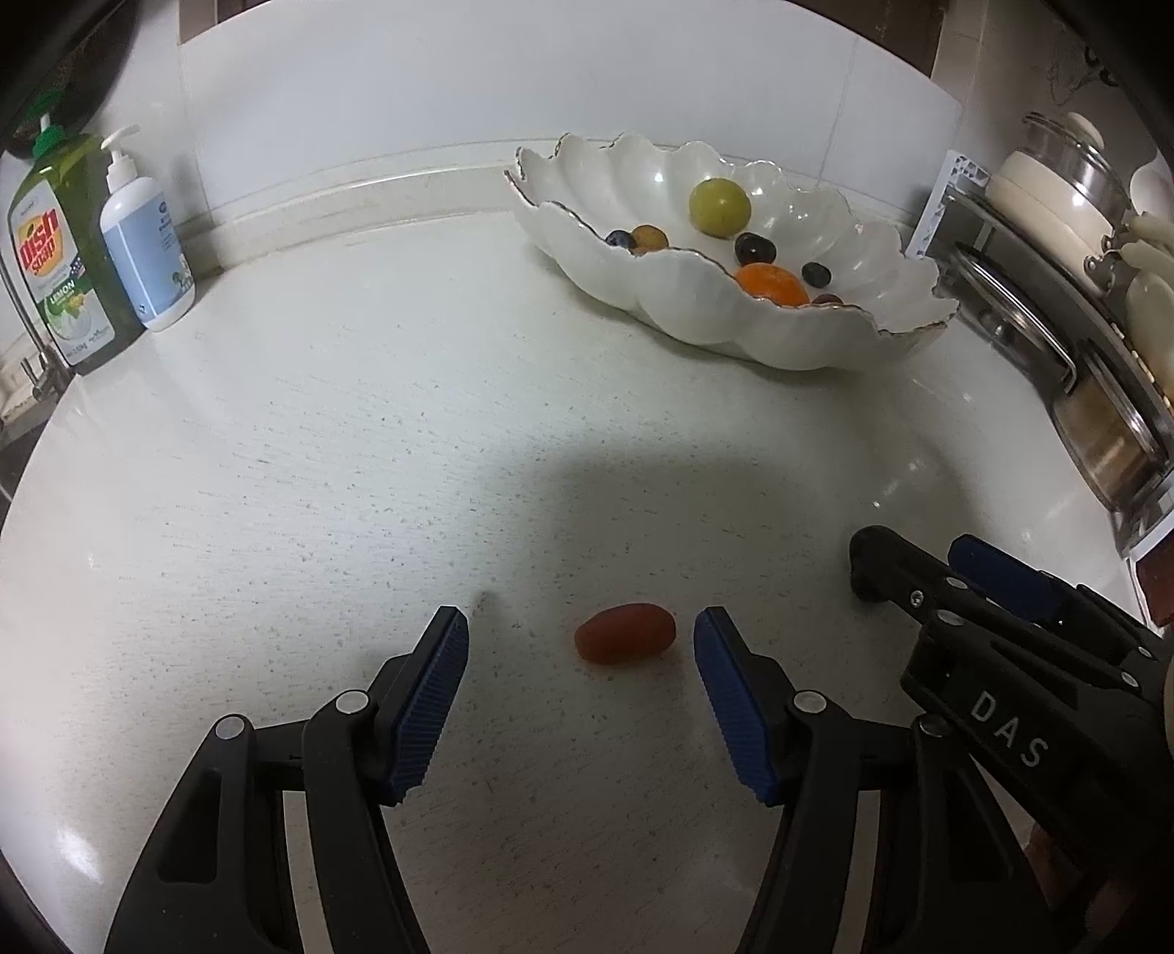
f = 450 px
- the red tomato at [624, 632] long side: 30 millimetres
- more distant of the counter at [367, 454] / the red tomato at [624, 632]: the counter
